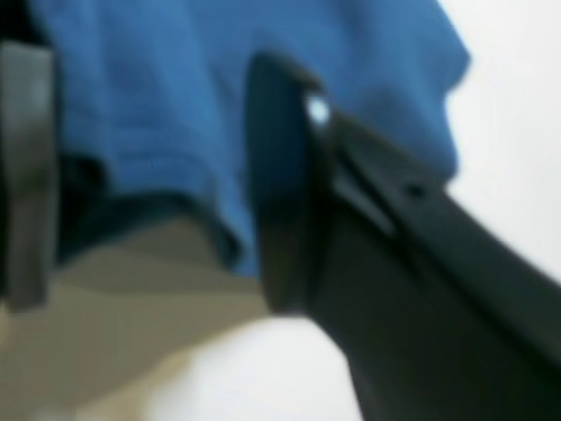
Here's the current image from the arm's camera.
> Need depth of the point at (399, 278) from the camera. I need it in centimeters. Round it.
8 centimeters.
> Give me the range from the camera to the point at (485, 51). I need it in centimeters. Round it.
29 centimeters.
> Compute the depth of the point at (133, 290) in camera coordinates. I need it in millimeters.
202 millimeters.
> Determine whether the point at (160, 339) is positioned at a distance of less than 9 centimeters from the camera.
No.
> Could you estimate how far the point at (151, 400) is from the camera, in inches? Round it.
8 inches.
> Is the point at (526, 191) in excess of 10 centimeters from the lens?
Yes.
